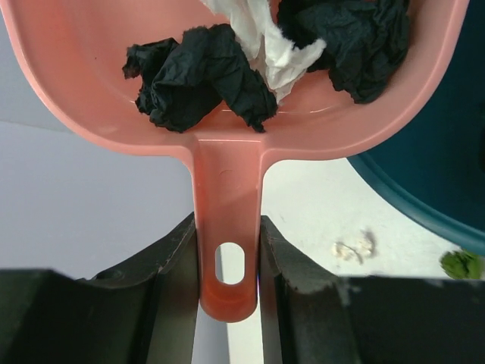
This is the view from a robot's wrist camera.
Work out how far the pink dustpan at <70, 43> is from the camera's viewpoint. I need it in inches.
4.3

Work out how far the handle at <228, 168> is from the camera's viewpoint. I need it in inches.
4.3

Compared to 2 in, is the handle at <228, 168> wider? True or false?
false

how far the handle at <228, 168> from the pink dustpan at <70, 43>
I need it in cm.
7.6

